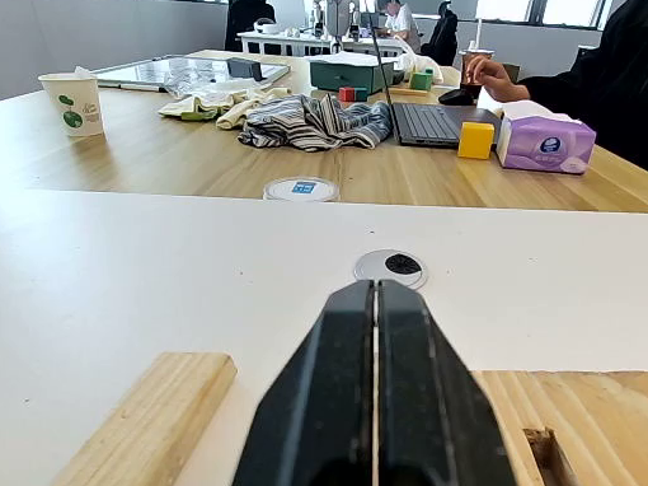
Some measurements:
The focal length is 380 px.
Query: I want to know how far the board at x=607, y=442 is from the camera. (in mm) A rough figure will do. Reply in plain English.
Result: Estimated at 145 millimeters.
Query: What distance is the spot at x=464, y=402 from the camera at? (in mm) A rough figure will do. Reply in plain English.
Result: That's 58 millimeters.
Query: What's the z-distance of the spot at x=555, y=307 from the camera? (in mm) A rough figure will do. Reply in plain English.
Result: Roughly 257 millimeters.
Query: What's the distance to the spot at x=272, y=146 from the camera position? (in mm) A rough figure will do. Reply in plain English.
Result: 596 millimeters, roughly.
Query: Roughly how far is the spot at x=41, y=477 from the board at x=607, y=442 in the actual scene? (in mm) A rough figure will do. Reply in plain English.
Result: I get 235 millimeters.
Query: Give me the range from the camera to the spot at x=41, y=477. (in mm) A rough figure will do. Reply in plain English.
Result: 169 millimeters, roughly.
